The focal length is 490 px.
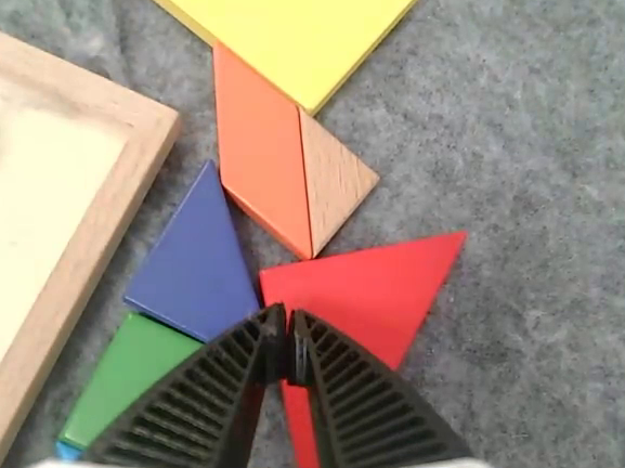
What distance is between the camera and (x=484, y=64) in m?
0.184

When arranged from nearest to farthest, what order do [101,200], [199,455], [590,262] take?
[199,455], [101,200], [590,262]

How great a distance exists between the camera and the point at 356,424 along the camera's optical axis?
8.9cm

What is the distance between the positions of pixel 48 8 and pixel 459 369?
17.3cm

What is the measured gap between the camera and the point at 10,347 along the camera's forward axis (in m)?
0.126

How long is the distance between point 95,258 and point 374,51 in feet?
0.383

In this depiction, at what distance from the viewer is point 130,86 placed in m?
0.157

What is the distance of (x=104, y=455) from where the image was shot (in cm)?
8.1

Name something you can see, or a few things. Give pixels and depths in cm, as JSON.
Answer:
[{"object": "plain wood triangle", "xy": [334, 182], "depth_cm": 15.6}, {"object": "orange parallelogram", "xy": [260, 144], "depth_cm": 15.3}, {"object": "yellow triangle", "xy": [290, 25], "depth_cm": 16.4}, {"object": "dark blue triangle", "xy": [198, 263], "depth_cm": 14.0}, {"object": "red triangle", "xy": [377, 290], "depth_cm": 15.0}]

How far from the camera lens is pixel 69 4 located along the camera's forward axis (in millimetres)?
159

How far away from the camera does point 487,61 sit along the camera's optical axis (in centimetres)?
18.5

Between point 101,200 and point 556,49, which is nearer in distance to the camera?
point 101,200

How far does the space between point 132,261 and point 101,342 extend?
24 millimetres

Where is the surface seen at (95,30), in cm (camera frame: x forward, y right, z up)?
(15.8, -6.9, 6.5)

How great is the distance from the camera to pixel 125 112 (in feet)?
0.468

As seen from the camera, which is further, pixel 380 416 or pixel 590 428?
pixel 590 428

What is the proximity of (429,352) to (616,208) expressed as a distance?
0.089 metres

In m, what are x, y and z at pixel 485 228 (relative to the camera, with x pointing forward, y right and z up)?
(0.168, 0.059, 0.002)
